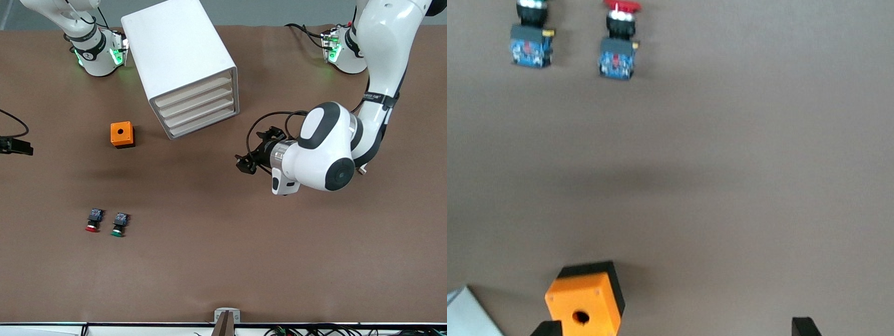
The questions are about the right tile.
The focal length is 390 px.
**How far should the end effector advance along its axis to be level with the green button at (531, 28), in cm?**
26cm

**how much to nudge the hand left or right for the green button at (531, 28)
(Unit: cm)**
16cm left

